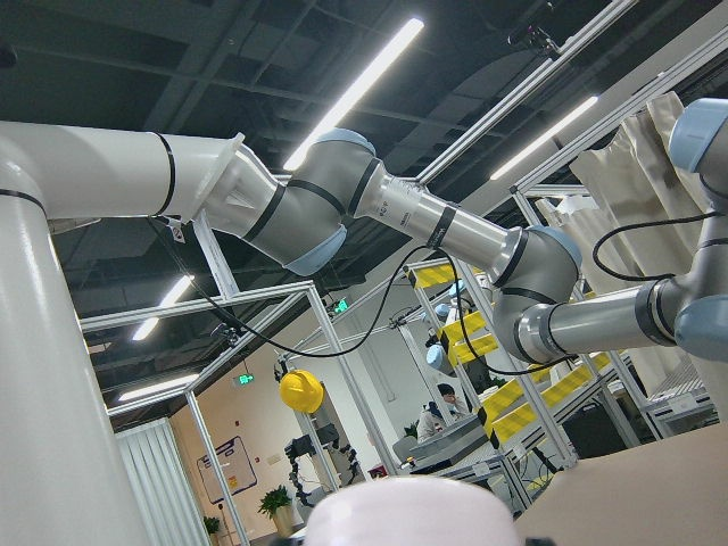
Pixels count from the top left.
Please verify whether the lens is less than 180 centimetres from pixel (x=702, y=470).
yes
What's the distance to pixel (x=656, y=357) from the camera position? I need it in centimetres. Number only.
217.3
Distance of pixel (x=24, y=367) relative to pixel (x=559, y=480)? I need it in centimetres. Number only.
123.3
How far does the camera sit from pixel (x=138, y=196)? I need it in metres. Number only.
0.718
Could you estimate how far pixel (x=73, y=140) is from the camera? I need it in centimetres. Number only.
65.5
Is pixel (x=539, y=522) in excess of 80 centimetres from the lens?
yes
